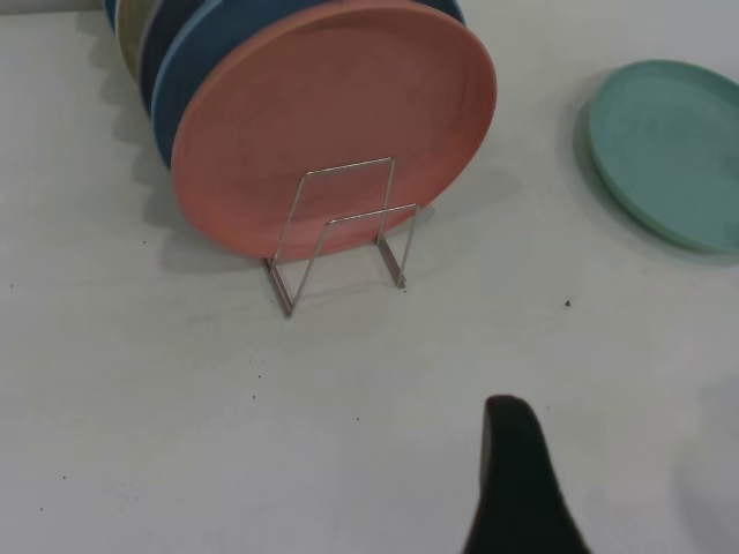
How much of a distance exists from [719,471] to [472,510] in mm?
179

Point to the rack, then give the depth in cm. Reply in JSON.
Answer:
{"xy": [349, 170], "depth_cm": 46.5}

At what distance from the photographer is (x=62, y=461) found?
15.94 inches

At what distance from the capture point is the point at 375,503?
42.9 centimetres

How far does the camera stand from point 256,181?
0.44 meters

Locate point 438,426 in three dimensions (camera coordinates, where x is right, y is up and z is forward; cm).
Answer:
(3.9, -9.2, 45.9)

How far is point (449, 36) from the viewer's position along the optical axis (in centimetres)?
39.0

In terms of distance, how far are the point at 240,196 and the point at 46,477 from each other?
19.7 cm

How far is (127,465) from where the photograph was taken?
41.0 centimetres

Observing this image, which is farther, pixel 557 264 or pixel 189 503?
pixel 557 264

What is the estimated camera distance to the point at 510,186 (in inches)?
22.28

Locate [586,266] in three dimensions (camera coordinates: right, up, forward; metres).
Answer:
(0.160, 0.015, 0.544)

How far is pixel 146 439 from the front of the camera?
419 mm

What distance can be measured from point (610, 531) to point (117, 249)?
1.201 ft

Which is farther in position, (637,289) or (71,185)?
(637,289)

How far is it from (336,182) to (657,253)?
0.882 feet

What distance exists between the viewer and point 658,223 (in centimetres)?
55.9

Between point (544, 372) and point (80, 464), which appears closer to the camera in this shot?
point (80, 464)
